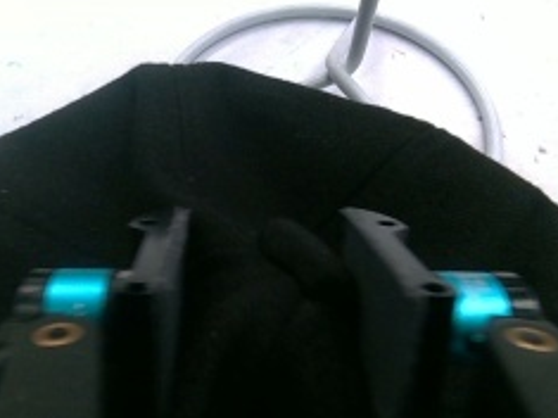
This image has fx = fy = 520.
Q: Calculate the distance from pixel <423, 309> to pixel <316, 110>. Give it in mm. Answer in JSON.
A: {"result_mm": 100}
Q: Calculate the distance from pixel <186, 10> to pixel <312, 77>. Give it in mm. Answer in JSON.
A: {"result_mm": 76}
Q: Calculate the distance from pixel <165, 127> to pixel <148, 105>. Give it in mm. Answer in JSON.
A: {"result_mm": 9}
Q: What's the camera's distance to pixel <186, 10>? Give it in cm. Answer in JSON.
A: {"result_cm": 25.2}
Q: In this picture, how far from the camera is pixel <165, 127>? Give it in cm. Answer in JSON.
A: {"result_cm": 15.4}
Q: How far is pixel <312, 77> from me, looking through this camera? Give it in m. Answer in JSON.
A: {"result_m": 0.228}
